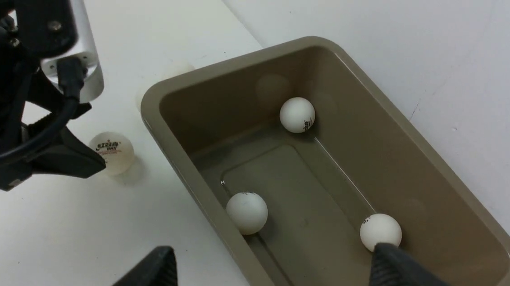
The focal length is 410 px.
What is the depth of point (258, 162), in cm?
44.4
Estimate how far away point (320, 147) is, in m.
0.480
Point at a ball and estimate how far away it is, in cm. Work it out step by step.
Pixel: (246, 208)
Edges: (236, 194), (260, 228)
Span in the image = √((260 - 236)² + (228 - 194)²) = 42 px
Physical span ≈ 3.9 cm
Distance = focal length × physical span / span in the image = 410 × 3.9 / 42 = 38.1 cm
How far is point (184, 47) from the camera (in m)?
0.506
